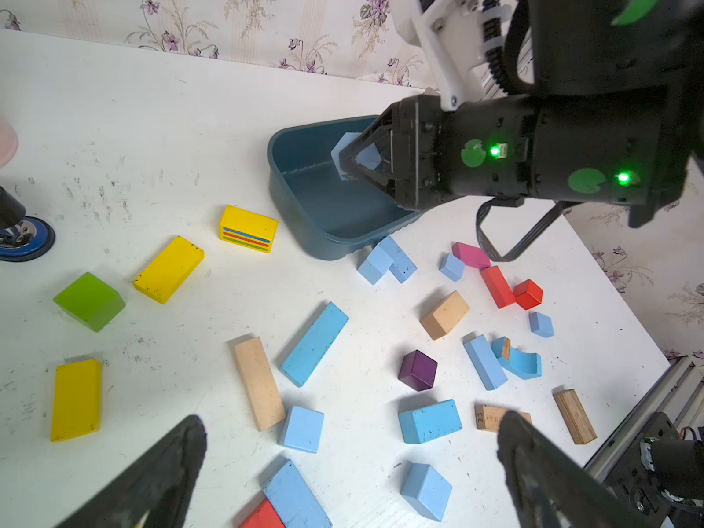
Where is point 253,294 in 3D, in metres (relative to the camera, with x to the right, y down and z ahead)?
(-0.107, 0.031, 0.322)

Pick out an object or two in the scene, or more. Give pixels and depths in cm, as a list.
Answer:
- long brick (314, 343): 31.0 cm
- cube (302, 430): 25.9 cm

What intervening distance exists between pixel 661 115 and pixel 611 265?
2.479ft

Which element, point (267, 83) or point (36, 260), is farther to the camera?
point (267, 83)

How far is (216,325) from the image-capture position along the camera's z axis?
295mm

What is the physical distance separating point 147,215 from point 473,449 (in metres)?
0.435

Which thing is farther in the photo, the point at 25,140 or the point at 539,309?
the point at 539,309

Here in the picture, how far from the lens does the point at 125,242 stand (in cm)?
29.6

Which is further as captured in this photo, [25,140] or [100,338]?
[25,140]

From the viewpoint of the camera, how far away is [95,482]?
21.7 cm

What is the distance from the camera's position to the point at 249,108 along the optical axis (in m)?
0.445

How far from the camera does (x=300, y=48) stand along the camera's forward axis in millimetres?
540

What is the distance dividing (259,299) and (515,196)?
0.845 feet

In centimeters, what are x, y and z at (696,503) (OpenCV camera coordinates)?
(44.8, 29.1, 38.7)

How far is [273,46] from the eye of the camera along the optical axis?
0.518 metres

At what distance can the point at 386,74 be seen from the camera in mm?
663

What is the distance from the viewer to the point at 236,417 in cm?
26.8

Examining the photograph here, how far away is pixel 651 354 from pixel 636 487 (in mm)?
275
